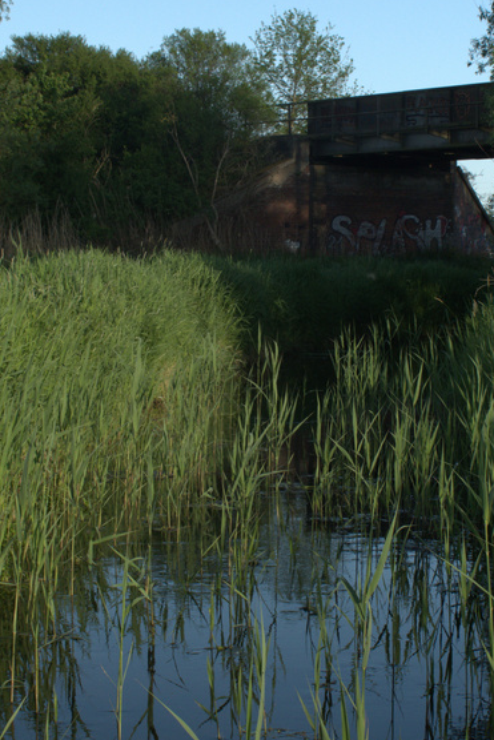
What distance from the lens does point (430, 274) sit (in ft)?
60.6

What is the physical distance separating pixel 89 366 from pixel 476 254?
17.9 metres

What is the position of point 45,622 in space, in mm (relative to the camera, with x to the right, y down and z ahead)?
(-825, 1038, 4557)

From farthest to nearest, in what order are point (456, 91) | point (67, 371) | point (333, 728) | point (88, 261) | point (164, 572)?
point (456, 91) > point (88, 261) > point (67, 371) > point (164, 572) > point (333, 728)

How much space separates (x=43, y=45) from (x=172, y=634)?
100.0 ft

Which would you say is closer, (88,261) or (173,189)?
(88,261)

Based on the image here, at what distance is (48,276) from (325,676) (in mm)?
7225

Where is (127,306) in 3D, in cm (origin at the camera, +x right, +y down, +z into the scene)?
(-114, -61, 1045)

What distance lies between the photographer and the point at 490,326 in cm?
864

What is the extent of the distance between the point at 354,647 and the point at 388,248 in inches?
1322

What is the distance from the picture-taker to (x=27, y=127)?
30.2 meters

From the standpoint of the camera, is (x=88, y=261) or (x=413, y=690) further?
(x=88, y=261)

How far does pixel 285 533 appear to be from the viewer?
233 inches

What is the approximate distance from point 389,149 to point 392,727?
31.1m

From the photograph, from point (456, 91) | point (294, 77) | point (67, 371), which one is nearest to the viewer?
point (67, 371)

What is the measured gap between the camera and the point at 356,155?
3467 centimetres

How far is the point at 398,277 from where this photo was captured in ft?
60.0

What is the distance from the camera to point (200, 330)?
1255cm

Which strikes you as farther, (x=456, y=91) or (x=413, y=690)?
(x=456, y=91)

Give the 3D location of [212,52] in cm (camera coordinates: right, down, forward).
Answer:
(-113, -1047, 3579)

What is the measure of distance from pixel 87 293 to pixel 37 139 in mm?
21126

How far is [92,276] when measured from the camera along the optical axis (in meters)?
10.9

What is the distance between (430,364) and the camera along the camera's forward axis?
10.5 m
